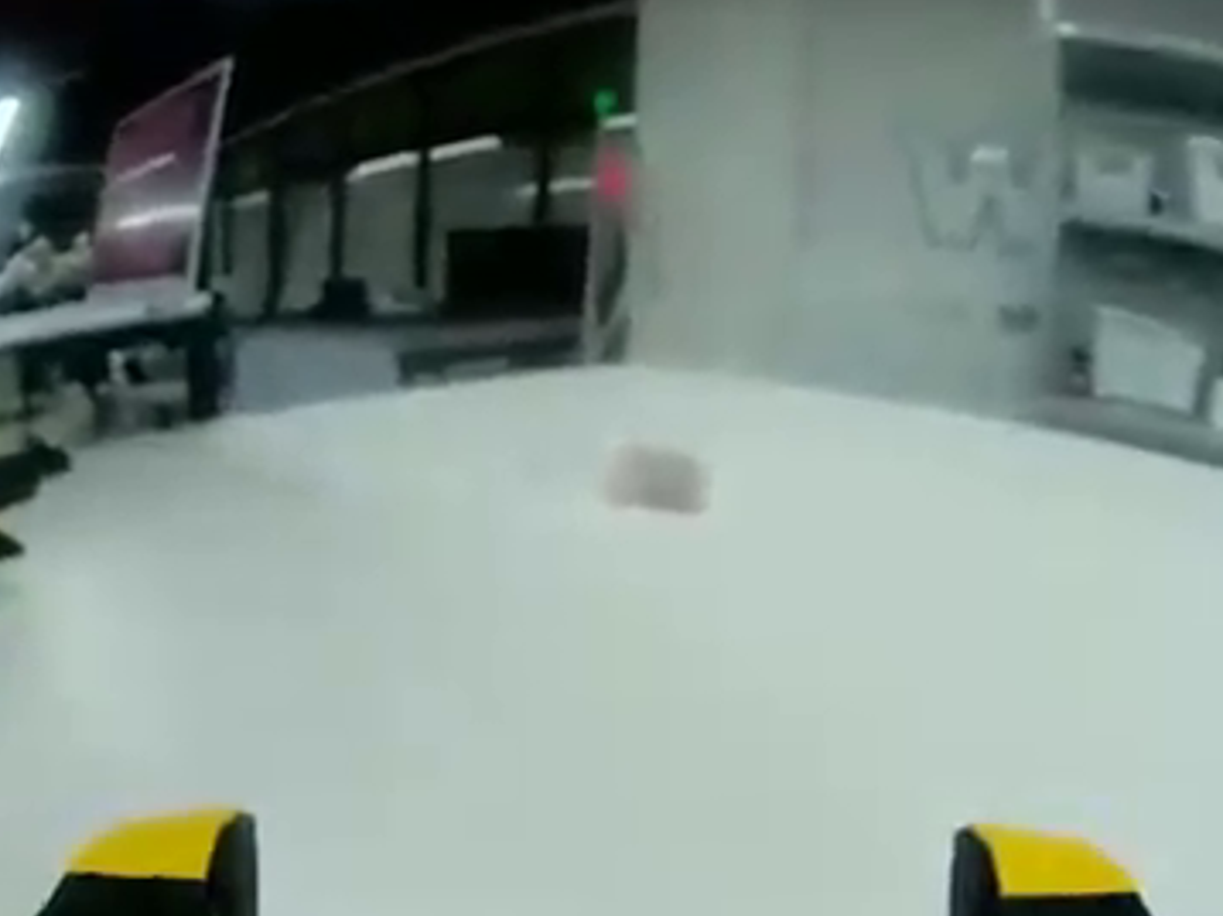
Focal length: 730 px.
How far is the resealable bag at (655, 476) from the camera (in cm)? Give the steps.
True span ≈ 7.1 cm
Opposite edges: (607, 471), (709, 483)
Span in the image = √((709 - 607)² + (483 - 471)²) = 103 px
Distance from the camera = focal length · true span / span in the image = 730 · 7.1 / 103 = 50.3 cm
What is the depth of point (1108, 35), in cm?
133.4
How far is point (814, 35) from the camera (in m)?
2.384
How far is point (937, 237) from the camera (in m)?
2.374
